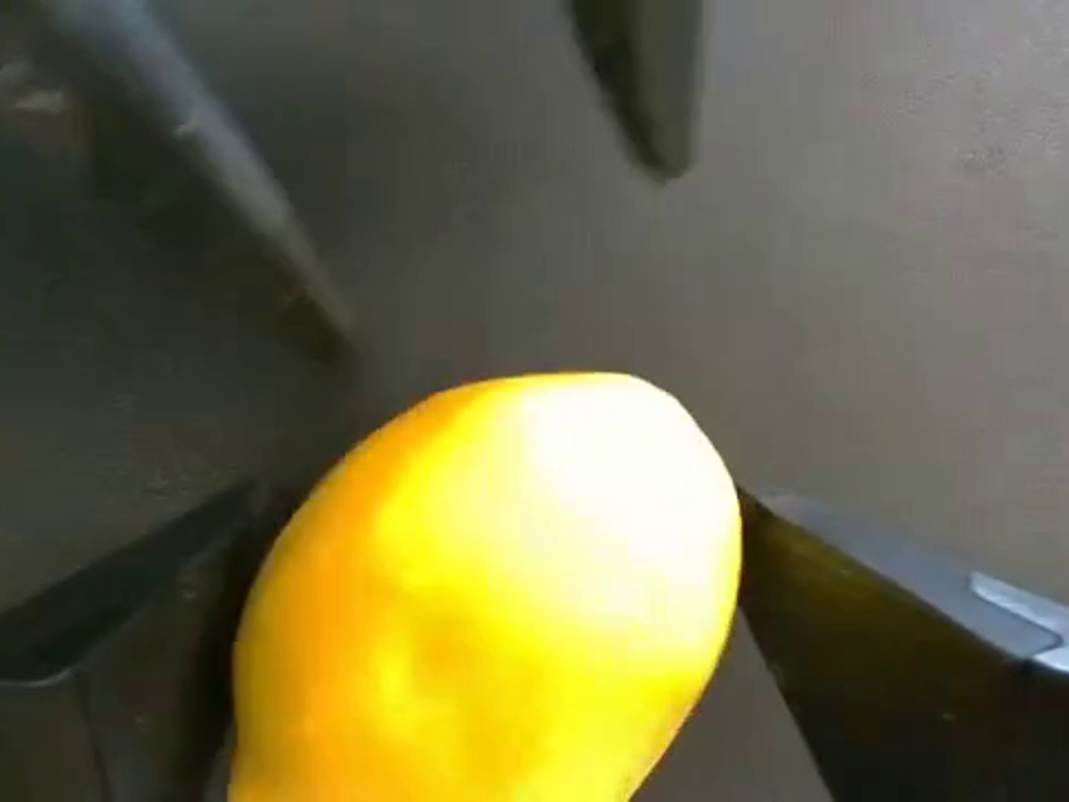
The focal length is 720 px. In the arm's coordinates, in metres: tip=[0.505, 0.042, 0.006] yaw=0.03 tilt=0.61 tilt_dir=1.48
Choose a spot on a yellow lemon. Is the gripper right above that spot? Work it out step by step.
Yellow lemon: at (486, 591)
Where the gripper would land: (518, 525)
Error right in the image: about -0.010 m
Error up in the image: about -0.010 m
Image right, in the arm's axes = (cos(yaw), sin(yaw)) = (cos(0.03), sin(0.03)) = (1.000, 0.030)
Image up, in the arm's axes = (-sin(yaw), cos(yaw)) = (-0.030, 1.000)
Move = error right * image right + error up * image up = -0.010 * (1.000, 0.030) + (-0.010) * (-0.030, 1.000) = (-0.010, -0.010) m
Goal = tip + move = (0.505, 0.042) + (-0.010, -0.010) = (0.495, 0.032) m
Distance to move = sqrt((-0.010)^2 + (-0.010)^2) = 0.014 m
Lined up (within 0.02 m)? 0.014 < 0.02, so yes
